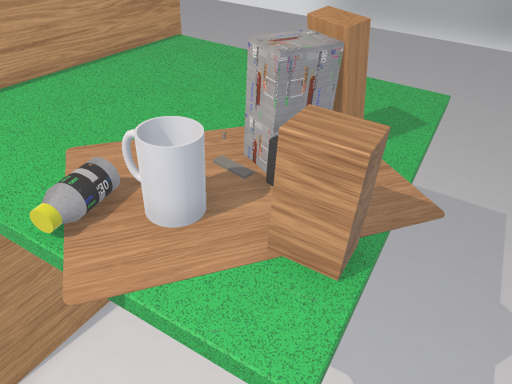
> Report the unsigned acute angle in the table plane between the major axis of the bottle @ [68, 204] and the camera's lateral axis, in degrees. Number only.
70
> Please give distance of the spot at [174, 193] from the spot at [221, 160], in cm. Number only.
15.7
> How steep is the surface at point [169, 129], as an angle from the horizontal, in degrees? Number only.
90
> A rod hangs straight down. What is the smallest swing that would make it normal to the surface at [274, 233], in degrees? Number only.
90
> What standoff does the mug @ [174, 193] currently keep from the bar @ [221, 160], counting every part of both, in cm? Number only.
7.0
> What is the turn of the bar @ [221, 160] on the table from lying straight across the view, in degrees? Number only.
40
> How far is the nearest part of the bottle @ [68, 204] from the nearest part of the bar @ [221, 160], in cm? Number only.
13.7
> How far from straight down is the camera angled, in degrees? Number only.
54
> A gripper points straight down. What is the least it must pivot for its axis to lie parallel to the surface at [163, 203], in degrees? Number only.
0
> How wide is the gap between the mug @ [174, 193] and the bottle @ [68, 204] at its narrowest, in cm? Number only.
1.3
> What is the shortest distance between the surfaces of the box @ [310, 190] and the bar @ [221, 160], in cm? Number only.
10.1
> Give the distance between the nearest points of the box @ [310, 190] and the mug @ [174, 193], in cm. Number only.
9.3
